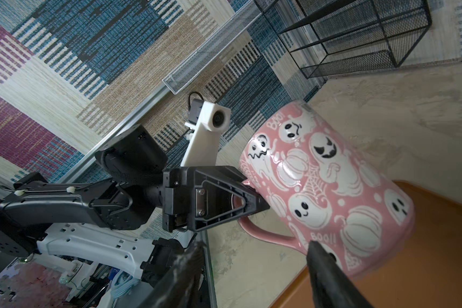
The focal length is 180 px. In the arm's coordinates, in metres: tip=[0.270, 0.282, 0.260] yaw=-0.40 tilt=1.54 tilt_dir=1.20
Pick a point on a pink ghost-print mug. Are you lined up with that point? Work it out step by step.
Pink ghost-print mug: pixel (339, 205)
Going straight down, the gripper lands: below the image
Gap right in the image ≈ 0.045 m
Gap up in the image ≈ 0.029 m
Image right, in the arm's axes = (cos(yaw), sin(yaw)) = (cos(-0.40), sin(-0.40)) = (0.921, -0.389)
Image up, in the arm's axes = (-sin(yaw), cos(yaw)) = (0.389, 0.921)
Move = gap right · image right + gap up · image up = 0.045 · (0.921, -0.389) + 0.029 · (0.389, 0.921) = (0.053, 0.009) m
New position = tip + move = (0.270, 0.282) + (0.053, 0.009) = (0.323, 0.291) m
Distance to move = √(0.053² + 0.009²) = 0.054 m
Lined up (within 0.02 m)? 0.054 ≥ 0.02, so no
